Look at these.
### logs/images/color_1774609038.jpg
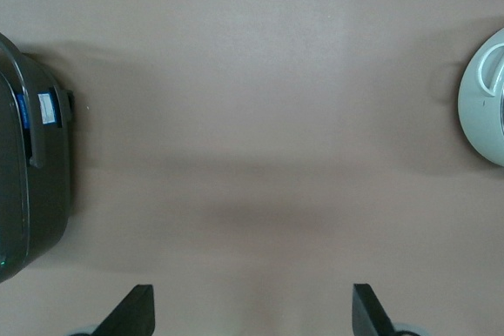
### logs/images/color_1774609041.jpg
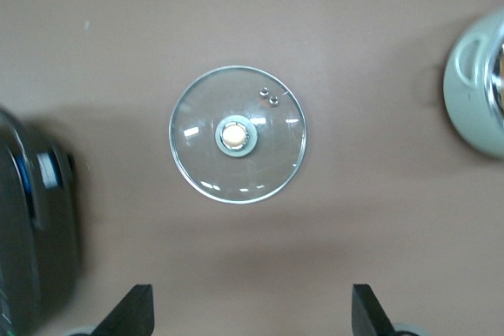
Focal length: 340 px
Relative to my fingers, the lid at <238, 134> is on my left.
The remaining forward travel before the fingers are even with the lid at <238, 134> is 38.7 cm.
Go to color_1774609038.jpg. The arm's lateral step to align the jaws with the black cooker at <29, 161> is 32.9 cm to the left.
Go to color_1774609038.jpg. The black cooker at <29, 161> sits 46.0 cm from the camera.
